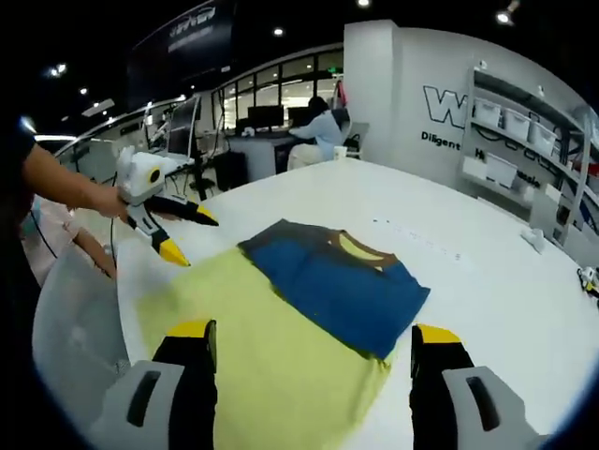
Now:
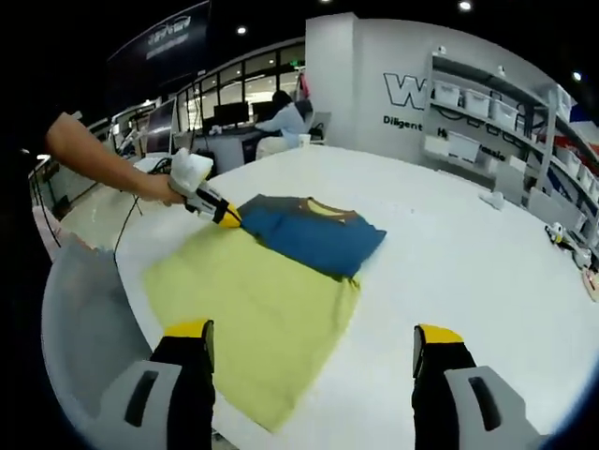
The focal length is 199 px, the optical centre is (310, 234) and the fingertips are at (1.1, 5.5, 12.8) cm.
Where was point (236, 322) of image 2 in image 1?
[240, 389]
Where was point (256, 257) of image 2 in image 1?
[269, 309]
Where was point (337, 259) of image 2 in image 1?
[368, 327]
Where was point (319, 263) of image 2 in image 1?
[345, 331]
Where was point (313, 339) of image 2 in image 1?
[323, 427]
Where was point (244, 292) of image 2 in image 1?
[249, 356]
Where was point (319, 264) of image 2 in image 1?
[345, 333]
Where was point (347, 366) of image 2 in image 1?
out of view
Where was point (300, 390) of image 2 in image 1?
out of view
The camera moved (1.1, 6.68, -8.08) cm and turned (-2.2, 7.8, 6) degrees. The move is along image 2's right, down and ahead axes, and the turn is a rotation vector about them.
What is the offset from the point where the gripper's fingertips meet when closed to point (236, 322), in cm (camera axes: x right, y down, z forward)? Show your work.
In image 1: (240, 389)
Lens distortion: too large to triangulate
Depth ≈ 23.9 cm
Right of the camera ≈ -10.1 cm
Down from the camera ≈ 12.0 cm
From the fingertips = (right, down, depth) - fingertips = (-10.1, 12.0, 23.9) - (1.1, 5.5, 12.8) = (-11.2, 6.5, 11.1) cm
Would the fingertips close on that exact spot? no
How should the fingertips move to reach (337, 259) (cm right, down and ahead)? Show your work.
In image 1: (368, 327)
Lens distortion: too large to triangulate
Depth ≈ 32.9 cm
Right of the camera = (x - centre x) × depth / focal length = (337 - 310) × 32.9 / 199 = 4.5 cm
Down from the camera = (y - centre y) × depth / focal length = (259 - 234) × 32.9 / 199 = 4.1 cm
From the fingertips = (right, down, depth) - fingertips = (4.5, 4.1, 32.9) - (1.1, 5.5, 12.8) = (3.4, -1.4, 20.1) cm
Would the fingertips close on that exact spot? no
